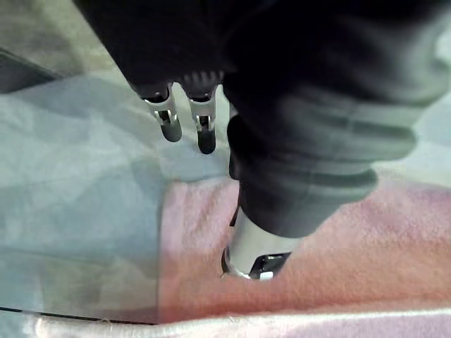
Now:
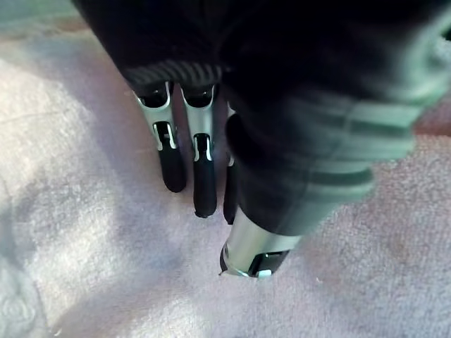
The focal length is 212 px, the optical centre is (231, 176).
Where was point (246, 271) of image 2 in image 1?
on the gripper
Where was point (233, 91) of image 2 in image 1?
on the gripper
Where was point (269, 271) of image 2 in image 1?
on the gripper
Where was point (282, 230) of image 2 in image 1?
on the gripper
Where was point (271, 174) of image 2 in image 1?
on the gripper
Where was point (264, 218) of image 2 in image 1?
on the gripper
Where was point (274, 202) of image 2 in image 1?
on the gripper
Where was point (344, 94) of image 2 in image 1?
on the gripper
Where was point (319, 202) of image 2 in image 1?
on the gripper
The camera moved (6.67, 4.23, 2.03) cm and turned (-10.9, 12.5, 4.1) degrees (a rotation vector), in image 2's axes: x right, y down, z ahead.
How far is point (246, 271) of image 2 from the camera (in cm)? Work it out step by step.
In image 1: it moves with the camera, so can't triangulate
Estimated depth ≈ 9.1 cm
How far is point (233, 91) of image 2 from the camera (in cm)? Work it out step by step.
In image 1: it moves with the camera, so can't triangulate
Estimated depth ≈ 6.0 cm
